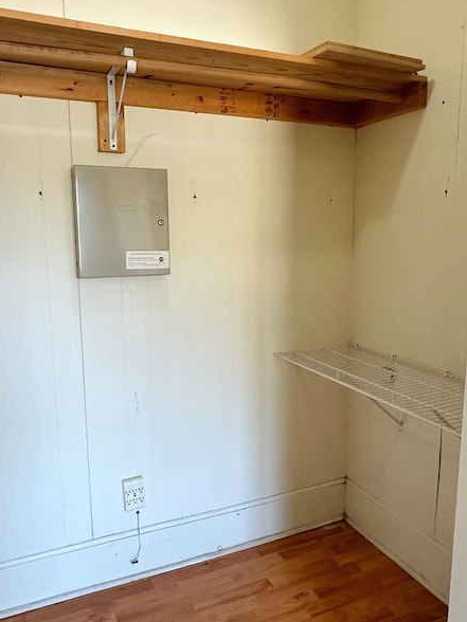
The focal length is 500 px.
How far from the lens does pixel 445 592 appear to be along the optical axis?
1.89m

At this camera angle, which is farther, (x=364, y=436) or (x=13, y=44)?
(x=364, y=436)

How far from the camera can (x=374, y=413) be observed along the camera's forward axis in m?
2.25

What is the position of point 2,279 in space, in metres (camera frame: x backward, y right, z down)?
(-1.73, -0.79, -0.11)

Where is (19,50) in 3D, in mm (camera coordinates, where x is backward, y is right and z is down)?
(-1549, -653, -796)

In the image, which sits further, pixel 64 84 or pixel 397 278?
pixel 397 278

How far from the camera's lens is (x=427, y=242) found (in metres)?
1.92

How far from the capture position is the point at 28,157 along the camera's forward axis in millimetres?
1716

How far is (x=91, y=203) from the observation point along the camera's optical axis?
1769mm

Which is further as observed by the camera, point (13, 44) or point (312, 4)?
point (312, 4)

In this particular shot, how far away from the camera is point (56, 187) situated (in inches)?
69.5

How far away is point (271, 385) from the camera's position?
223 centimetres

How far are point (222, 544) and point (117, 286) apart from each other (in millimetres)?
1232

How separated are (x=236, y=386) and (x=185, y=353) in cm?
28

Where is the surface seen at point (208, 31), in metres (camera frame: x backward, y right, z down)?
(-1.92, -0.10, -1.05)

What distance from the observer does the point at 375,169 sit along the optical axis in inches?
84.8

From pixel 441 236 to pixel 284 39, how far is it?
1.01 m

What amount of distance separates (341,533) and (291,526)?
9.5 inches

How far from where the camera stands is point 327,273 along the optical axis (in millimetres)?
2277

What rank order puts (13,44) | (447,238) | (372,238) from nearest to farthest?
(13,44), (447,238), (372,238)

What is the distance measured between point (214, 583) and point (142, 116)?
72.5 inches

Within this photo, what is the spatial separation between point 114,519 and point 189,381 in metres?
0.62

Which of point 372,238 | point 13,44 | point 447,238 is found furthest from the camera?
point 372,238
